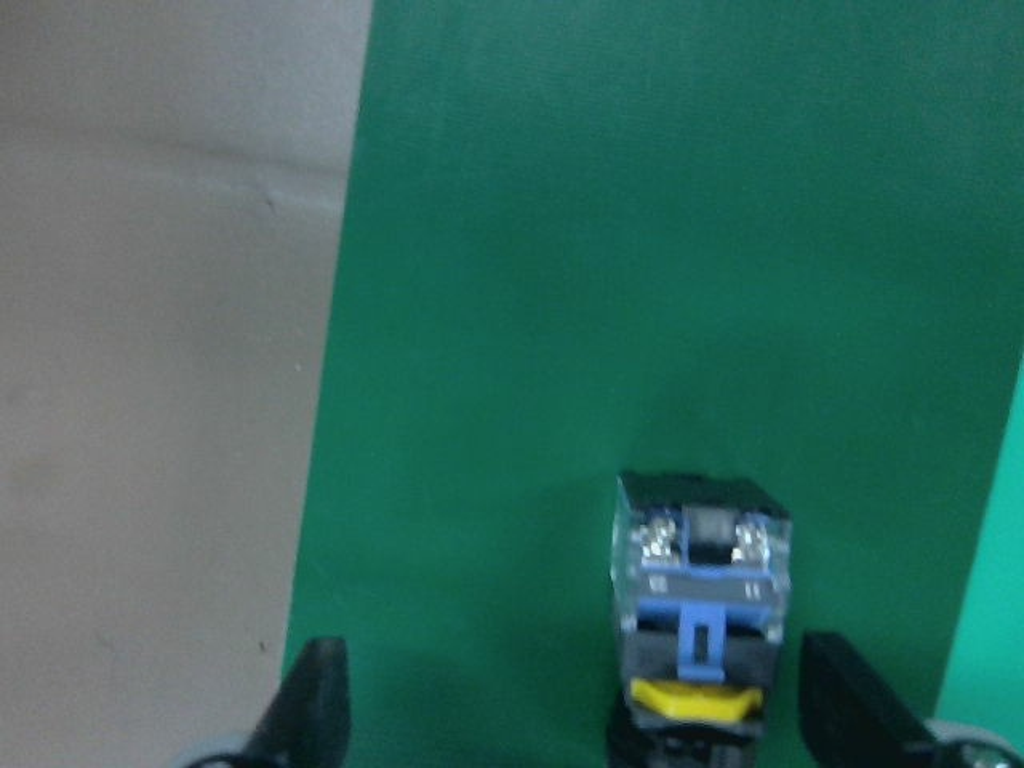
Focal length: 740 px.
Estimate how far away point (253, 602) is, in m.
0.25
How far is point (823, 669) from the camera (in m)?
0.14
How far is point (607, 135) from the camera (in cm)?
15.5
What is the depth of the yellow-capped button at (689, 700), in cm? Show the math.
Actual span ≈ 2.4 cm
Endpoints: (633, 697), (761, 705)
Span in pixels = √((761 − 633)² + (705 − 697)²) = 128 px
Distance = focal length × actual span / span in pixels = 740 × 2.4 / 128 = 13.9 cm
